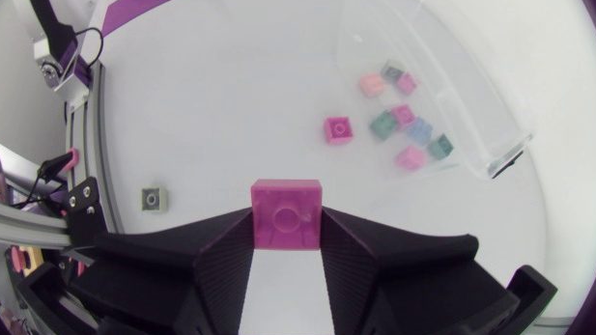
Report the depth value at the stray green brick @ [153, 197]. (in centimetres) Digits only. 23.6
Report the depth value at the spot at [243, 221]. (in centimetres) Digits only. 8.0
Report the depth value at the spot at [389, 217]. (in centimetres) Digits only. 27.6
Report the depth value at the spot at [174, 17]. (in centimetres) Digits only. 35.1
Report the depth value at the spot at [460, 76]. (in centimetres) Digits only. 38.3
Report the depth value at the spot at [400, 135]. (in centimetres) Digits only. 31.2
